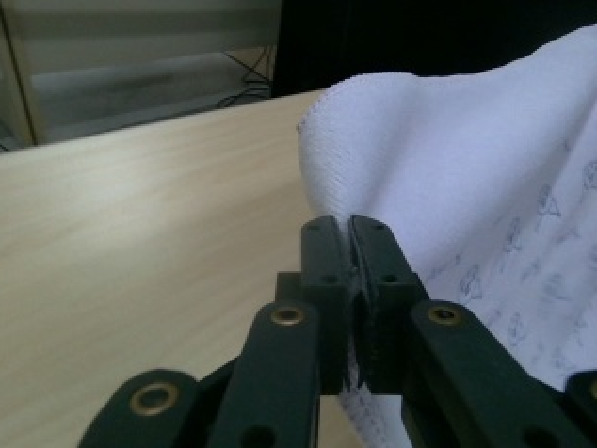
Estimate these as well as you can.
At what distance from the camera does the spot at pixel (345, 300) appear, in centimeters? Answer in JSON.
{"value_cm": 7.8}
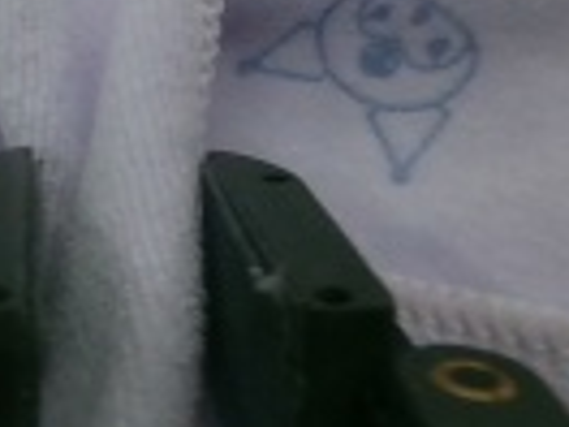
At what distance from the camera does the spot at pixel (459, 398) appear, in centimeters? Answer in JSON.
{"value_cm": 7.3}
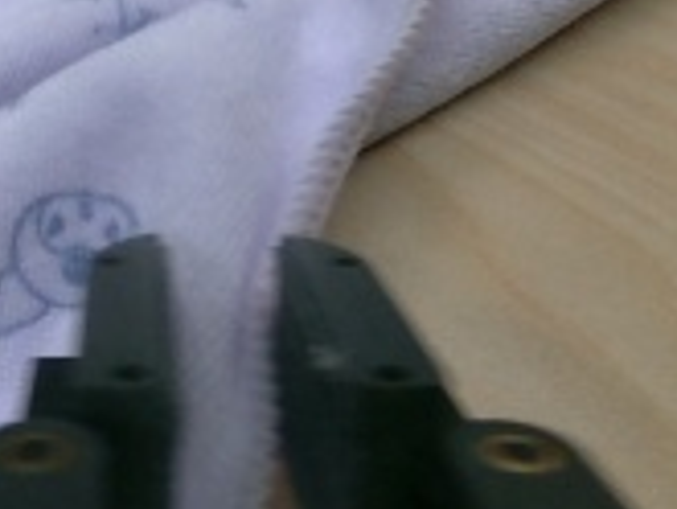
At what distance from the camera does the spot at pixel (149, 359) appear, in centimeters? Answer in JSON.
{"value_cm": 7.9}
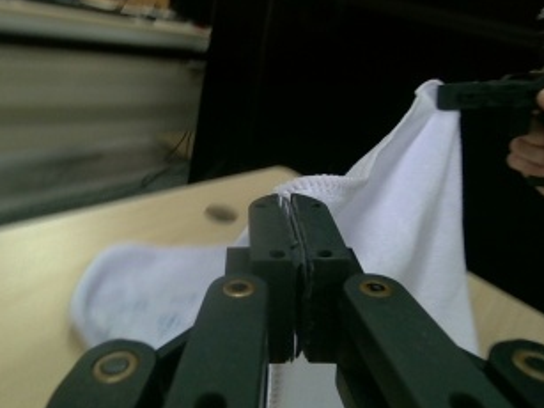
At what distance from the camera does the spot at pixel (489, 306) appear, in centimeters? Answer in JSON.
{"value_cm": 55.3}
